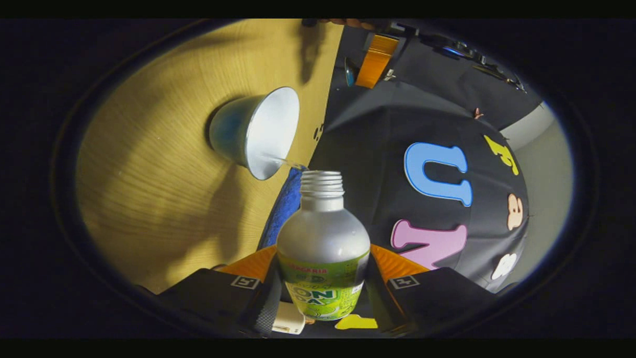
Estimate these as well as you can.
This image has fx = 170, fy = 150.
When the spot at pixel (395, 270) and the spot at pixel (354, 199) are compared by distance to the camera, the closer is the spot at pixel (395, 270).
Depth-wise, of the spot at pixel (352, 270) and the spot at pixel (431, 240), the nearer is the spot at pixel (352, 270).
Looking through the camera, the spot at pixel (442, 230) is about 16 inches away.
